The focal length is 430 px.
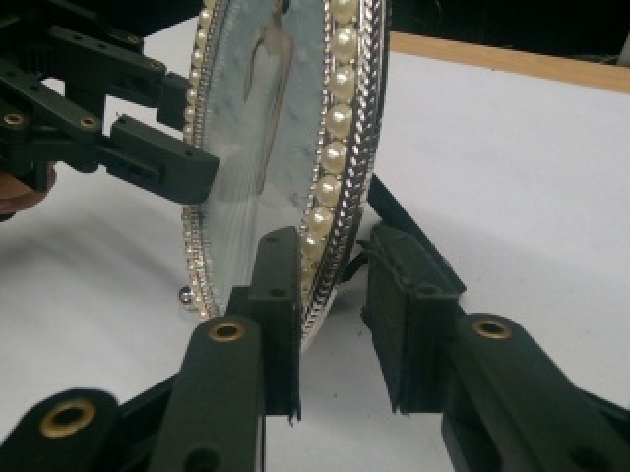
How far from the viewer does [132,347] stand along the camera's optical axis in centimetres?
19.8

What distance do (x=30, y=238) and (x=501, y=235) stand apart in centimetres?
27.9

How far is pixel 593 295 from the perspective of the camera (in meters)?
0.204

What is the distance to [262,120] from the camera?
0.152 m

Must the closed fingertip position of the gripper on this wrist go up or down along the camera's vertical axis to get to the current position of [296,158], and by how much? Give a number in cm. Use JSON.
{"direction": "up", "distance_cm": 3.0}

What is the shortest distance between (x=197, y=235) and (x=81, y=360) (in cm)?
8.1

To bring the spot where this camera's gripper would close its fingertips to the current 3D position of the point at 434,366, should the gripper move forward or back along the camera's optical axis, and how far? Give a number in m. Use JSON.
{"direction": "back", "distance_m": 0.037}

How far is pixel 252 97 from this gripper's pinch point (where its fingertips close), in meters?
0.080

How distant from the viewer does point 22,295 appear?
22.5 centimetres

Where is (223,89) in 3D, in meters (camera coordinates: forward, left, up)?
(0.174, 0.038, 0.060)

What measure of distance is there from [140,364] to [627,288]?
8.98 inches

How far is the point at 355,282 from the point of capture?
0.218 meters

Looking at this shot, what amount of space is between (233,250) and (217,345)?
4.35 inches

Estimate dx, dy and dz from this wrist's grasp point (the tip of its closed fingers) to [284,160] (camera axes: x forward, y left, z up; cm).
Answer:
(2.3, 1.4, 3.0)

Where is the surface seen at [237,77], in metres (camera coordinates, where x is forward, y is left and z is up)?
(0.166, 0.031, 0.062)

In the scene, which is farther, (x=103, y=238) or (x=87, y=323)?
(x=103, y=238)

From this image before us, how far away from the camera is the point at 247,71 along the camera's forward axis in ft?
0.529

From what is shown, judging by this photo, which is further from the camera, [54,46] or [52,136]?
[54,46]

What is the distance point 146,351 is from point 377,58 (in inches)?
6.59

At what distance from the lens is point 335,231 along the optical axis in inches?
3.74

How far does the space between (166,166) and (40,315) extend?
0.122 meters

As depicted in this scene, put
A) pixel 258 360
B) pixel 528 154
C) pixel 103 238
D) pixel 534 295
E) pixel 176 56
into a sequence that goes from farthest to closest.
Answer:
pixel 176 56, pixel 528 154, pixel 103 238, pixel 534 295, pixel 258 360

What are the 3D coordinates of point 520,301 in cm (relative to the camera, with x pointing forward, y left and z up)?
(20.3, -9.6, -3.1)

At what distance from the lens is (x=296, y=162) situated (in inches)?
5.03

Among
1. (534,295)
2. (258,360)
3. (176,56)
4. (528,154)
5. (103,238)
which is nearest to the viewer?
(258,360)

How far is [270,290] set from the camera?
0.073 meters

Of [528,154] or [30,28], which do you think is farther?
[528,154]
